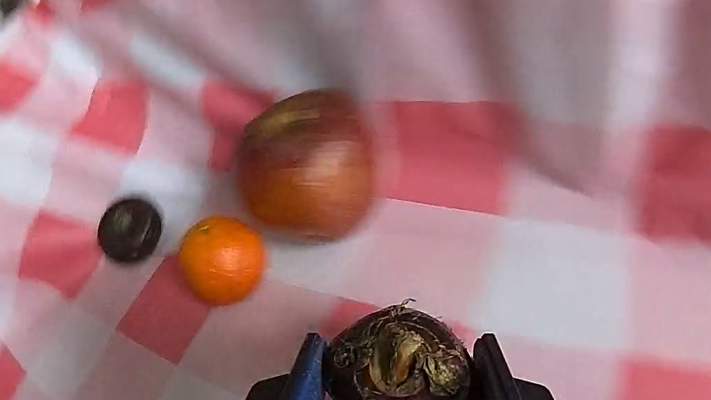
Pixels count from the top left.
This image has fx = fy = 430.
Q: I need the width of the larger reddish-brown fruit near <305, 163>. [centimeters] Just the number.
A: 5.9
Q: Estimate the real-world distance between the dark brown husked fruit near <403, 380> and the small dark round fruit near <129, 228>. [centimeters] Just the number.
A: 19.1
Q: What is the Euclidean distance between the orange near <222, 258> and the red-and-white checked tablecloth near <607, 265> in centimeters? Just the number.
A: 15.4
